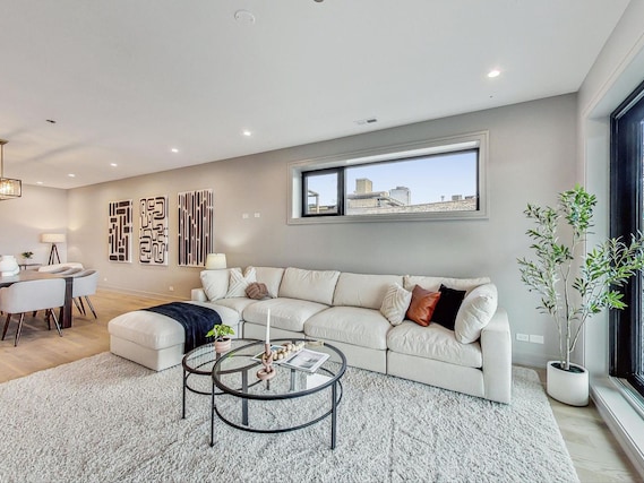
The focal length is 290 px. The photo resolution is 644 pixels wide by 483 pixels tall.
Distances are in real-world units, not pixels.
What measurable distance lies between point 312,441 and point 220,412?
0.76m

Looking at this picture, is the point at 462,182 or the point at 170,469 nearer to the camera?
the point at 170,469

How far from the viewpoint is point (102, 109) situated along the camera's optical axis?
3.35m

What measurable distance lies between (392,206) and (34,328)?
206 inches

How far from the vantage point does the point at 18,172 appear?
6.43m

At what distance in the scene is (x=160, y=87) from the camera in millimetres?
2857

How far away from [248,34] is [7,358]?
4053mm

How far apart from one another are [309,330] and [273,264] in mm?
1871

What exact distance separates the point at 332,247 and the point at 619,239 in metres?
2.96

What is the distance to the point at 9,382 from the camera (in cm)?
266

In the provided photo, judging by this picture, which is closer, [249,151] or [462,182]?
[462,182]

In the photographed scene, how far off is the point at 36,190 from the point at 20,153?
3.77 m

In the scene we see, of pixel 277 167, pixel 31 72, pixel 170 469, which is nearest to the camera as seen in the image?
pixel 170 469

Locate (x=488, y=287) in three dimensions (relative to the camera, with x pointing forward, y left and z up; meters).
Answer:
(2.63, -1.54, -0.43)

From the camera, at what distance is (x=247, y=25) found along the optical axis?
201 centimetres

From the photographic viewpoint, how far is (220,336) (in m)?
2.33

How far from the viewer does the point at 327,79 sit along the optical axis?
2665 mm

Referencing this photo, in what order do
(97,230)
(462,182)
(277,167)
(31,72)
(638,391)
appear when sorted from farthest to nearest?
(97,230), (277,167), (462,182), (31,72), (638,391)

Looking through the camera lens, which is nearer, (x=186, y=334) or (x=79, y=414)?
(x=79, y=414)

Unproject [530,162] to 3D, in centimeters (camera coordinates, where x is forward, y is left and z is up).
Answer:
(295, -218, 83)

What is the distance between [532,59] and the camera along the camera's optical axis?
7.45ft

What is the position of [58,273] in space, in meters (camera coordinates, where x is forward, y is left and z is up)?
(5.00, 4.29, -0.52)

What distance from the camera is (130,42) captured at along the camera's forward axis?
2.22 m
